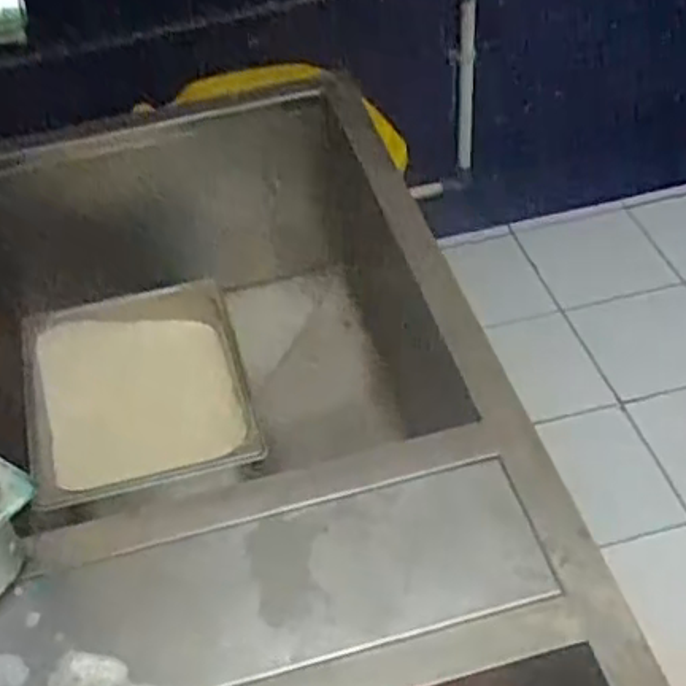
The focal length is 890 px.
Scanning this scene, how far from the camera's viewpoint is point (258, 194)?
152.0cm

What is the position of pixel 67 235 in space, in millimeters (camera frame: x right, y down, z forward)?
(-505, -195, 1654)

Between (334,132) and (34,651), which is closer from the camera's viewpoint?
(34,651)

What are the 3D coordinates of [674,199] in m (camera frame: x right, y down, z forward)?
(0.962, -0.416, 2.603)

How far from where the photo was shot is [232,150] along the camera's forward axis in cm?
143.5

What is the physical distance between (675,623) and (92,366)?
3.839ft

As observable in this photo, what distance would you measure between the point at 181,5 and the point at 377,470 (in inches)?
42.38

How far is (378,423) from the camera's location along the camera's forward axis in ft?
4.41

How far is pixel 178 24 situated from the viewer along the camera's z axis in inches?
63.61

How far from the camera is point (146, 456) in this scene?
1.19m

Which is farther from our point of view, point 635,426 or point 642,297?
point 642,297

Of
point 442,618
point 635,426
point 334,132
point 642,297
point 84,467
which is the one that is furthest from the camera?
point 642,297

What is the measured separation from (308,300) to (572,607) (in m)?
0.90

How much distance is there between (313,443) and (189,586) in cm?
60.4

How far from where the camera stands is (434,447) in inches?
31.27

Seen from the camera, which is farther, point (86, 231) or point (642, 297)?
point (642, 297)

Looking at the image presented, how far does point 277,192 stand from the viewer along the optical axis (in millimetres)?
1516

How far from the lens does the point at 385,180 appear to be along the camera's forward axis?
3.603 feet

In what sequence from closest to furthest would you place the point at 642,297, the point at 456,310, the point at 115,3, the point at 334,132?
the point at 456,310 < the point at 334,132 < the point at 115,3 < the point at 642,297

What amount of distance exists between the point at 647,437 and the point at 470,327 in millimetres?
1259

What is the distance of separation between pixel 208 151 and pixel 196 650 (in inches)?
37.59

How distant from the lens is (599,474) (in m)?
2.02

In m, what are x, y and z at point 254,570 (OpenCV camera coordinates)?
(-0.072, 0.186, 0.712)
